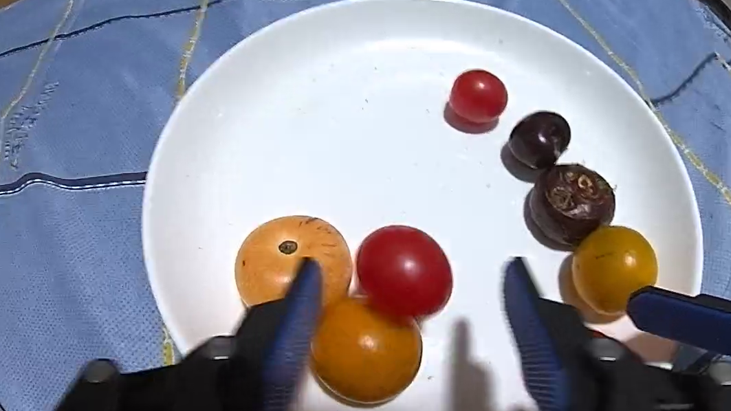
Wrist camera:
> Pushing the small red tomato located at <477, 97> from its right side in the image, would it travel toward the middle or the edge of the photo?
the middle
> If the small red tomato located at <477, 97> were slid sideways to the farther side edge of the photo, which edge would it reach, left or right?
left
